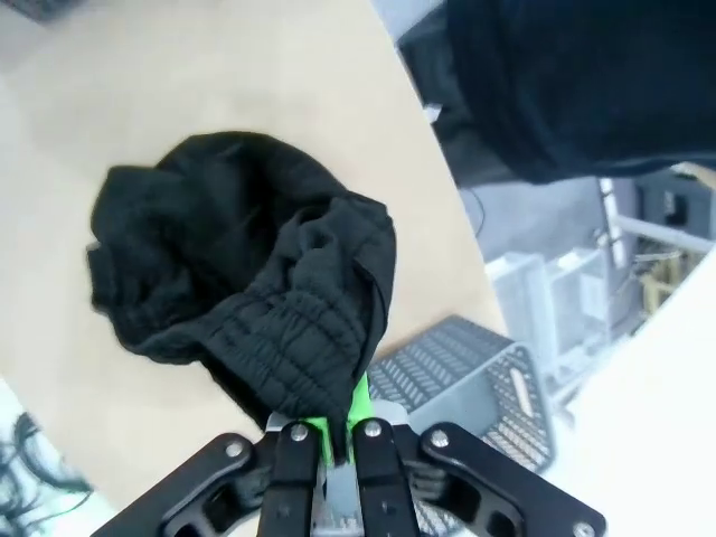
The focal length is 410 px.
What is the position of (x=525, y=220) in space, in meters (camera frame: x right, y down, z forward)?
(0.677, -0.233, 1.570)

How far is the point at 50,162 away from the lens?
32.2 cm

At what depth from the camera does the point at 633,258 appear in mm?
1847

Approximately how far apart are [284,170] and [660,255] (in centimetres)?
233.8

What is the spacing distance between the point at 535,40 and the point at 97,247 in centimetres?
50.5

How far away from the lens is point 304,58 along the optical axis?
376 millimetres

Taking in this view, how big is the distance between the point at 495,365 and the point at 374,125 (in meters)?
0.324

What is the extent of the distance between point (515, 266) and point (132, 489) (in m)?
1.356

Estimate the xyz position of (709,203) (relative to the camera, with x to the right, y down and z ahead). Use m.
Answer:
(1.684, -0.360, 1.416)

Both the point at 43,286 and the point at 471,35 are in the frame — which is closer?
the point at 43,286

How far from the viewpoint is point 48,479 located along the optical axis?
0.511 metres

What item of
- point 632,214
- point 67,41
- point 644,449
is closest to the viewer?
point 67,41

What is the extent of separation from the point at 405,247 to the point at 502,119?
236mm

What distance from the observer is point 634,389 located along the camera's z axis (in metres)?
0.688

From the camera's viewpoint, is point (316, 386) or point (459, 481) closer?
point (459, 481)

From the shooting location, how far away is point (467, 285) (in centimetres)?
49.4

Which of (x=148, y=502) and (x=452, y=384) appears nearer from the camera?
(x=148, y=502)

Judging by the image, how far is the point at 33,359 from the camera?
0.358m

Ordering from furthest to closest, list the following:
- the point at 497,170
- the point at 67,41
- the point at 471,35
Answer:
the point at 497,170 > the point at 471,35 > the point at 67,41

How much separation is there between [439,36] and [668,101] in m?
0.364

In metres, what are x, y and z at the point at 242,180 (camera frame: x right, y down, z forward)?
(-0.106, -0.088, 0.354)

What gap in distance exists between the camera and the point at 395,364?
456 millimetres

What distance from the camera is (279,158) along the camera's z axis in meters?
0.344
